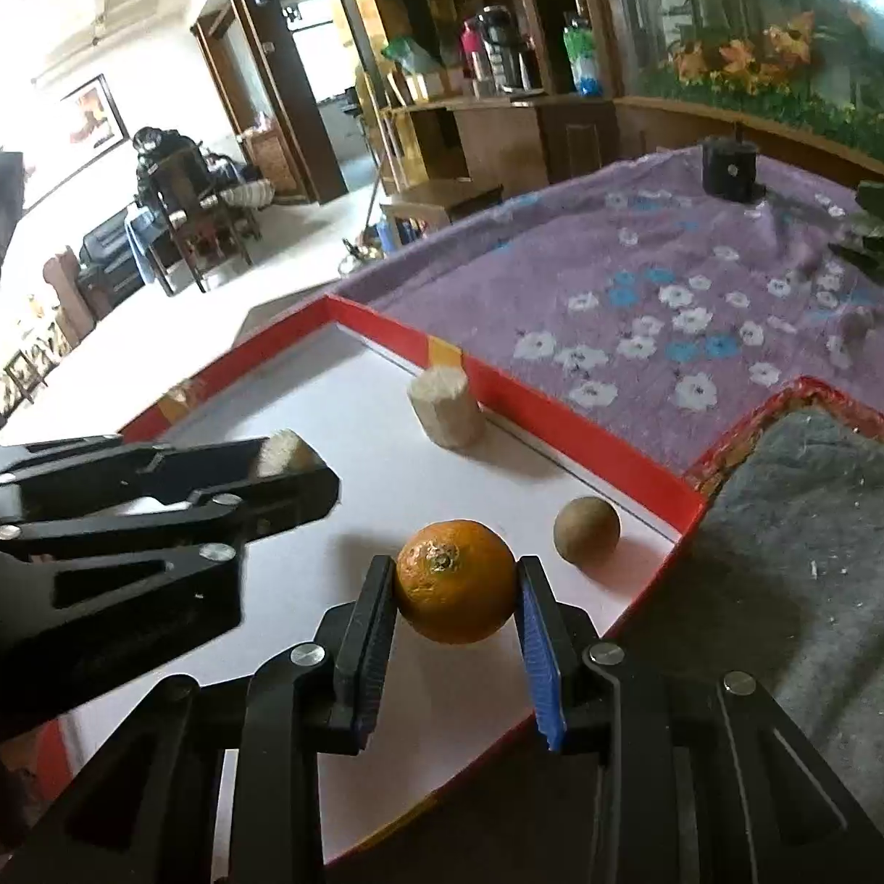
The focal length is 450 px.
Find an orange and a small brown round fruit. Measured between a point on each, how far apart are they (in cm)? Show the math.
Orange: pixel (456, 568), depth: about 10.5 cm
Small brown round fruit: pixel (585, 532), depth: about 13.8 cm
Offset across the image: about 4.2 cm
Depth offset = 13.8 - 10.5 = 3.3 cm
Straight-line distance = sqrt(offset across the image^2 + depth offset^2) = sqrt(4.2^2 + 3.3^2) = 5.3 cm
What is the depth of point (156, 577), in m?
0.072
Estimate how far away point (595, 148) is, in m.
1.129
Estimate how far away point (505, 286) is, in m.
0.290
